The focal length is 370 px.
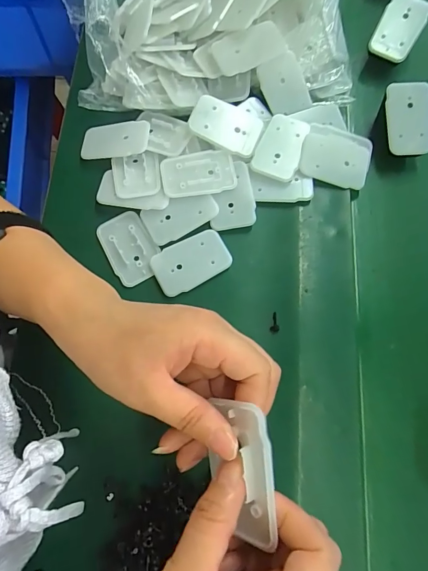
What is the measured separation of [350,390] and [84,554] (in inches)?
9.52

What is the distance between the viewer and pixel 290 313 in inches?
12.79

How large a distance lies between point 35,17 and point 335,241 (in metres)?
0.456

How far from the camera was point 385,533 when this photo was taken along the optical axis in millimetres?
294

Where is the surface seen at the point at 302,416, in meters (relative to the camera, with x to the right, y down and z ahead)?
(0.074, 0.110, 0.308)

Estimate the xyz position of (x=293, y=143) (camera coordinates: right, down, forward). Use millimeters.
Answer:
(75, -134, 347)

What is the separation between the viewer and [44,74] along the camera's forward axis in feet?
1.793

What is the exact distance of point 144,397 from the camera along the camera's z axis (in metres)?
0.180

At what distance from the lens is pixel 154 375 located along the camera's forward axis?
18.0 centimetres

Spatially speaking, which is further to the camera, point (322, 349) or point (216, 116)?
point (216, 116)

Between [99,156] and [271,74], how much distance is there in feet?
0.596

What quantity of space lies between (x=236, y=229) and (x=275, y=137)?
0.315 ft

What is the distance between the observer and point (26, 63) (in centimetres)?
52.3

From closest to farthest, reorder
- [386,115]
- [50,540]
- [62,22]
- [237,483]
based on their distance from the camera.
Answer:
[237,483]
[50,540]
[386,115]
[62,22]

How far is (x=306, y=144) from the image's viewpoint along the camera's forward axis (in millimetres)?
345

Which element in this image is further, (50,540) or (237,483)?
(50,540)

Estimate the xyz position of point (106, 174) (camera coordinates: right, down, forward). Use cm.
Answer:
(-10.5, -10.8, 35.8)

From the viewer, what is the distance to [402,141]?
1.125 ft

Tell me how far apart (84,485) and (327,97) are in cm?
42.3

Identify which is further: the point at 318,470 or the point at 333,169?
the point at 333,169

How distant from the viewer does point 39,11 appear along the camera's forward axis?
445mm

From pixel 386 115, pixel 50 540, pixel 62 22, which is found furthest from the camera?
pixel 62 22

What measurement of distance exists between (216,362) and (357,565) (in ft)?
0.711
